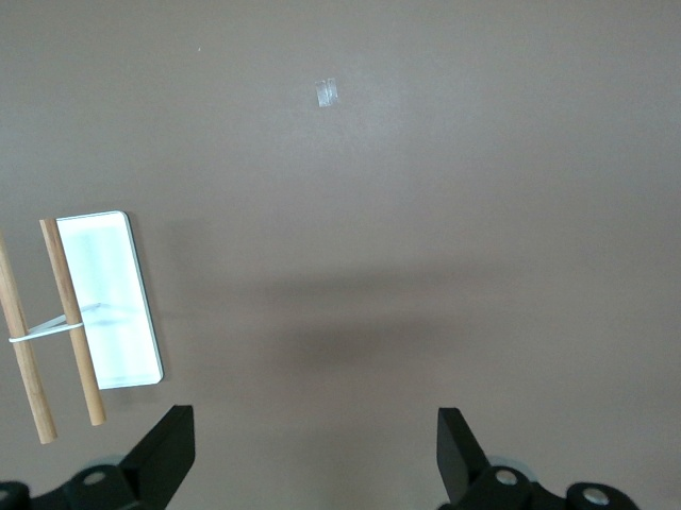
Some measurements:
<question>Camera-to-surface at (383, 329) range?</question>
<answer>~55.1 cm</answer>
<question>What's the depth to the surface at (593, 321)?</question>
<answer>~53.6 cm</answer>
<question>Which is further into the scene, the surface at (593, 105) or the surface at (263, 451)?</question>
<answer>The surface at (263, 451)</answer>
<question>What's the straight distance from the surface at (593, 321) over to the surface at (327, 41)?</question>
<answer>~48.8 cm</answer>
<question>Let me know the depth of the surface at (645, 321).</question>
<answer>~53.2 cm</answer>
<question>What distance separates the surface at (327, 41) from the camera?</question>
<answer>~48.7 cm</answer>
<question>How far is the surface at (593, 105) located from the surface at (383, 329)?</question>
<answer>~37.5 cm</answer>
<question>depth of the surface at (593, 254)</question>
<answer>~51.9 cm</answer>
